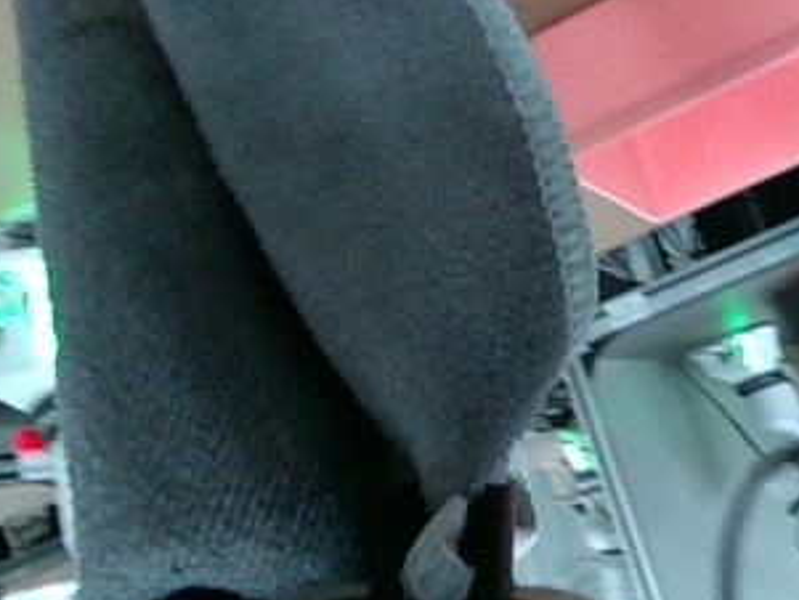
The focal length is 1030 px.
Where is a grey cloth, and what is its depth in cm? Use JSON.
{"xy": [359, 75], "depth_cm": 15.3}
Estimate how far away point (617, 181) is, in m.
0.845
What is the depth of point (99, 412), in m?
0.142
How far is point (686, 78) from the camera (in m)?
0.700
